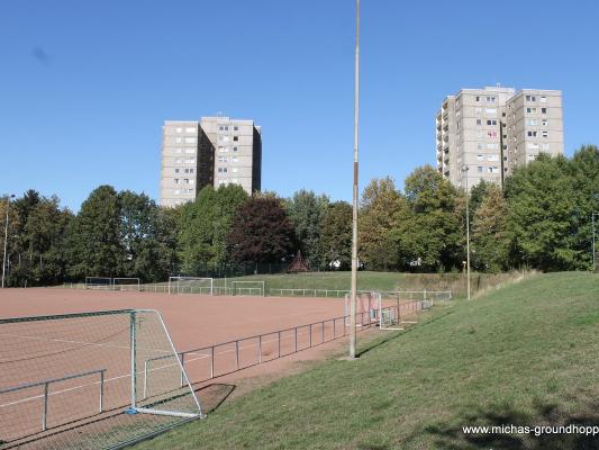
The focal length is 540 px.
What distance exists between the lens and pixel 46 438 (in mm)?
11582

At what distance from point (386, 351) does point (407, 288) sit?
41549 mm

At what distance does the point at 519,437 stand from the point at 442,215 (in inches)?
2521

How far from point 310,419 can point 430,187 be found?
6647 cm

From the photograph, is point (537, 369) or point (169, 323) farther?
point (169, 323)

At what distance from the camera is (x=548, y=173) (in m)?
57.1

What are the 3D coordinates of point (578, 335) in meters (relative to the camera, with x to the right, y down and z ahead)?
(5.83, 2.32, 11.14)

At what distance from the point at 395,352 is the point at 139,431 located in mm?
8870

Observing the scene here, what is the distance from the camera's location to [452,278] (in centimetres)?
5737

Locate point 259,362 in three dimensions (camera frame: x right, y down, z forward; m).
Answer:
(-1.54, 5.26, 20.62)

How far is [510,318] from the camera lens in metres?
17.2

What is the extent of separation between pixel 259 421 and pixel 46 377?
11.9 m

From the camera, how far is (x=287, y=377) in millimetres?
16746

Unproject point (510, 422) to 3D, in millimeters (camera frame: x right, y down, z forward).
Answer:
(2644, 2468, 6681)

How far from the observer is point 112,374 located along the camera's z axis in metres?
19.2

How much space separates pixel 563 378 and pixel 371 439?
10.5 feet

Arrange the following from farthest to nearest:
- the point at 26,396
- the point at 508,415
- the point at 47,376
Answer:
the point at 47,376 → the point at 26,396 → the point at 508,415

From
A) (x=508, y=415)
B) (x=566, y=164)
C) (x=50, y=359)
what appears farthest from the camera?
(x=566, y=164)

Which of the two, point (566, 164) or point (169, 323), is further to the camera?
point (566, 164)

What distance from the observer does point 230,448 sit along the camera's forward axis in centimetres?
845

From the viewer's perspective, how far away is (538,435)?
6.01 meters

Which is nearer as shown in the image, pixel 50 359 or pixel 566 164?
pixel 50 359

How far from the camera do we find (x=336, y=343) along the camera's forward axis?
25.1m
